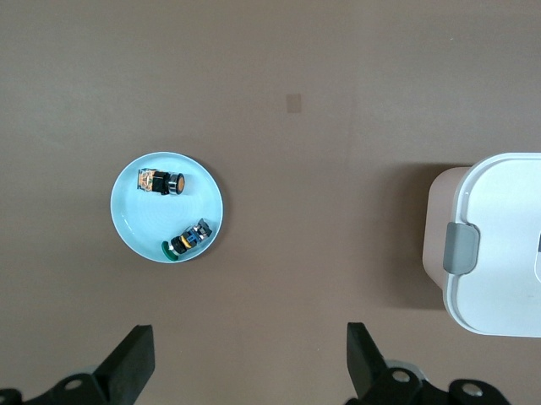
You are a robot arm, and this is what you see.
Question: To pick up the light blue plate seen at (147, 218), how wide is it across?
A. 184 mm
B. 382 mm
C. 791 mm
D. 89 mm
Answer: A

